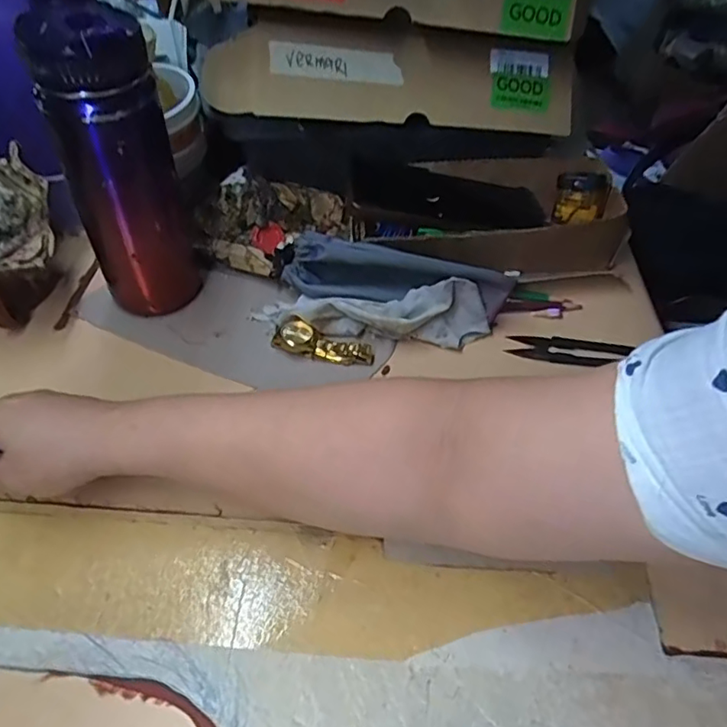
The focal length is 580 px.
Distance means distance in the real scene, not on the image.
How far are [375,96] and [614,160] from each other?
0.568m

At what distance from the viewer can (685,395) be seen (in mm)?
196

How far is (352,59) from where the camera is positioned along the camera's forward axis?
0.451 m

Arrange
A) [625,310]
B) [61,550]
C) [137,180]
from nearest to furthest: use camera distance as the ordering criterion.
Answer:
1. [61,550]
2. [137,180]
3. [625,310]

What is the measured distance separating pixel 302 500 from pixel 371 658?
0.315ft

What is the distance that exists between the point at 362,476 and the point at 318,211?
321 mm

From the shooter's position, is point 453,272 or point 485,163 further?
point 485,163

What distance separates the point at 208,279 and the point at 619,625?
401mm

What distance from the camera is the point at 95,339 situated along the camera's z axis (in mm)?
460

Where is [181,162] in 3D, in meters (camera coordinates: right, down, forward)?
(-0.155, -0.171, 0.490)

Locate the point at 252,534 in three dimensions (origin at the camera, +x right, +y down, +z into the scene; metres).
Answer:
(-0.069, 0.105, 0.355)

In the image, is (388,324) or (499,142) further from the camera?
(499,142)

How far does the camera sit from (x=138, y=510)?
1.207 ft

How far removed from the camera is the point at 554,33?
17.05 inches

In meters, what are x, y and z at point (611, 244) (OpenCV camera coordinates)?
(0.204, -0.098, 0.473)

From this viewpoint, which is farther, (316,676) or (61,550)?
(61,550)

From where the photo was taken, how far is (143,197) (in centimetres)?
41.3

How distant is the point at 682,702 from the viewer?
298 millimetres

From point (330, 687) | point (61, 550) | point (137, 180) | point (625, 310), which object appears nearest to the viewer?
point (330, 687)

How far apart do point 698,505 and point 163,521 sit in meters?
0.296

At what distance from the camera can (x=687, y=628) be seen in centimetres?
32.1

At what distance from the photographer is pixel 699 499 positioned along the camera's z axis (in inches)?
7.58

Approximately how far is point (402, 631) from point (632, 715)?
12.3 centimetres
